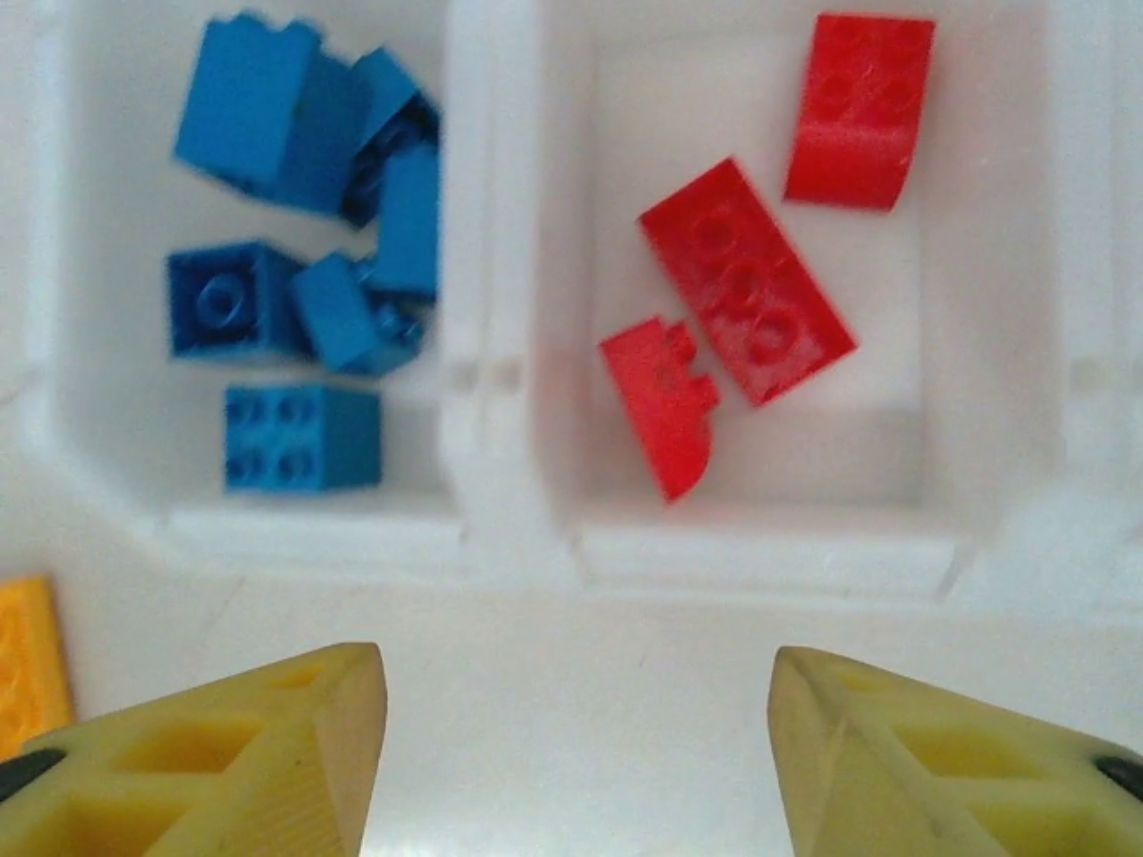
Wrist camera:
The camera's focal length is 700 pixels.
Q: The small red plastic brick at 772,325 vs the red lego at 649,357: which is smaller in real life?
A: red lego
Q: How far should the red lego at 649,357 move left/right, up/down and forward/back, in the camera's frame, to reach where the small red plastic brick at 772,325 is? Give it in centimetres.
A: 3.4 right, then 0.9 up, then 0.5 forward
